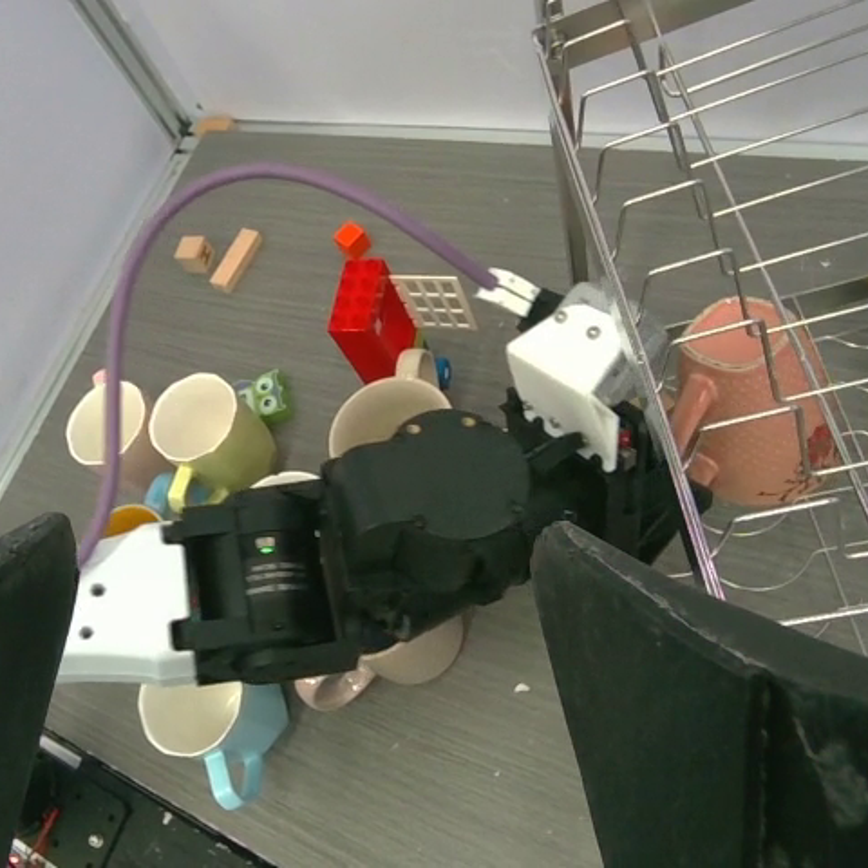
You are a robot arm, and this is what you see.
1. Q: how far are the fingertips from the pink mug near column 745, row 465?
About 14.2 in.
